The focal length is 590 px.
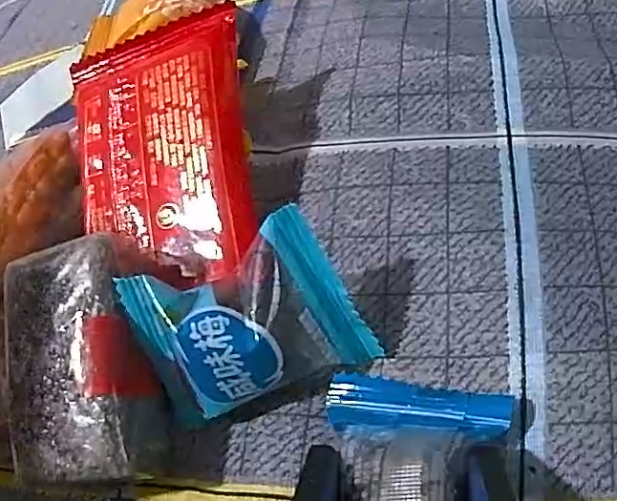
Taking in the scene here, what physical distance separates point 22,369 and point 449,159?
0.431ft

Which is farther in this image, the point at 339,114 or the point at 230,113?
the point at 339,114

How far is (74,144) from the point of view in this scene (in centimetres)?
18.8

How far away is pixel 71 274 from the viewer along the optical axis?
5.32 inches

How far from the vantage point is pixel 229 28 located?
0.179 m

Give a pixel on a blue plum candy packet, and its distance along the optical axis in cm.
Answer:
(235, 354), 12.6 cm

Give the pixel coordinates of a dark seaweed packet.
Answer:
(62,365)

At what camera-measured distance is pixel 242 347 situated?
0.413 feet

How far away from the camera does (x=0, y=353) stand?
151mm

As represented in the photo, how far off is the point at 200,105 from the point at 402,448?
0.113 meters

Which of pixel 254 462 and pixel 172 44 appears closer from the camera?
pixel 254 462

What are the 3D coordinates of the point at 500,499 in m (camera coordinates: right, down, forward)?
(0.032, 0.042, 0.088)

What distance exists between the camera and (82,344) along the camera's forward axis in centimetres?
12.9

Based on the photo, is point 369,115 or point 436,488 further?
point 369,115

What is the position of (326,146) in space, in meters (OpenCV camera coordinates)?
(0.005, -0.033, 0.187)

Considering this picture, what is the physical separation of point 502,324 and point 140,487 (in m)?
0.102

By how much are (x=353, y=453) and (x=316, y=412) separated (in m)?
0.032

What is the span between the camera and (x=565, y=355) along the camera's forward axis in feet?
0.420

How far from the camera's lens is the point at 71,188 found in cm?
18.3
